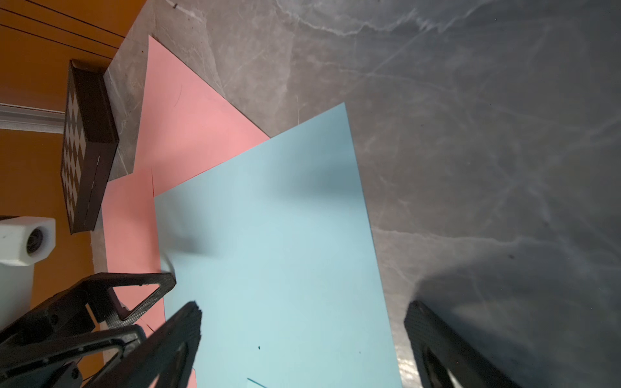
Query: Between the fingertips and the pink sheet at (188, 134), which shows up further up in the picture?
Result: The pink sheet at (188, 134).
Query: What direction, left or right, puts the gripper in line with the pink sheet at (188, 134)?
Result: Left.
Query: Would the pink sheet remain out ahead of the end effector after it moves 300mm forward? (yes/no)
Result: No.
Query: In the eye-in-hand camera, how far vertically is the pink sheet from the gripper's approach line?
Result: 37mm up.
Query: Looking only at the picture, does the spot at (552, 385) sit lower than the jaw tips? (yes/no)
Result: Yes.
